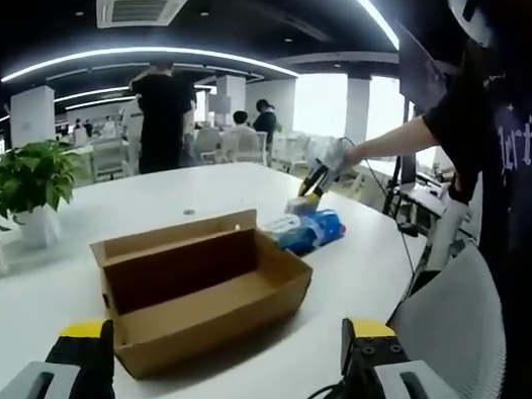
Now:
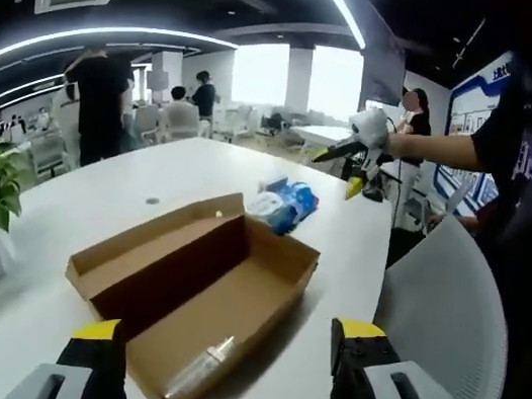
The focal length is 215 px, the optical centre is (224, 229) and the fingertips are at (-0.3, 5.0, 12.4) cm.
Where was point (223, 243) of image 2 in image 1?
[230, 250]
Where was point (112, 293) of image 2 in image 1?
[122, 267]
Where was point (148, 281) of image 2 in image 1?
[155, 266]
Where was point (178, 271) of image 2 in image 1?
[183, 265]
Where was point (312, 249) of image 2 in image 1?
[305, 265]
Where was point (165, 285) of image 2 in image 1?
[169, 274]
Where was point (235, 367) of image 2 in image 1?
[209, 349]
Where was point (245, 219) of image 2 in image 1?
[254, 232]
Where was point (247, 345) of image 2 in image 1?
[223, 334]
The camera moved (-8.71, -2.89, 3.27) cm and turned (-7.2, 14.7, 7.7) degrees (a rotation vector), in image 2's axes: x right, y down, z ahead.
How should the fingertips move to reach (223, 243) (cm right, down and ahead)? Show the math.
In image 1: (230, 250)
Lens distortion: small
Without the rotation = (230, 250) rotated by (7.2, -14.7, -7.7) degrees = (175, 226)
Parallax in x = 175 - 223 = -48 px
Pixels from centre = 175 - 224 = -49 px
Depth = (focal length · move right - pixels from centre · move ahead) / parallax = (215 · (-8.71) - (-49) · 3.27) / (-48) = (-1872.65 - (-160.23)) / (-48) = -1712.42 / (-48) = 35.7 cm
Right of the camera = (x - centre x) · depth / focal length = (223 - 224) · 35.7 / 215 = -0.2 cm
Down from the camera = (y - centre y) · depth / focal length = (243 - 229) · 35.7 / 215 = 2.3 cm
Offset = (right, down, depth) - fingertips = (-0.2, 2.3, 35.7) - (-0.3, 5.0, 12.4) = (0.1, -2.7, 23.3) cm
Is that point where the fingertips would close? no
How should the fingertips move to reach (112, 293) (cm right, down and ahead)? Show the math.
In image 1: (122, 267)
Lens distortion: large, but it has little effect on this depth
Without the rotation = (122, 267) rotated by (7.2, -14.7, -7.7) degrees = (52, 263)
Parallax in x = 52 - 112 = -60 px
Pixels from centre = 52 - 224 = -172 px
Depth = (focal length · move right - pixels from centre · move ahead) / parallax = (215 · (-8.71) - (-172) · 3.27) / (-60) = (-1872.65 - (-562.44)) / (-60) = -1310.21 / (-60) = 21.8 cm
Right of the camera ≈ -13.0 cm
Down from the camera ≈ 7.4 cm
Offset = (right, down, depth) - fingertips = (-13.0, 7.4, 21.8) - (-0.3, 5.0, 12.4) = (-12.7, 2.4, 9.4) cm
Is that point where the fingertips would close? no
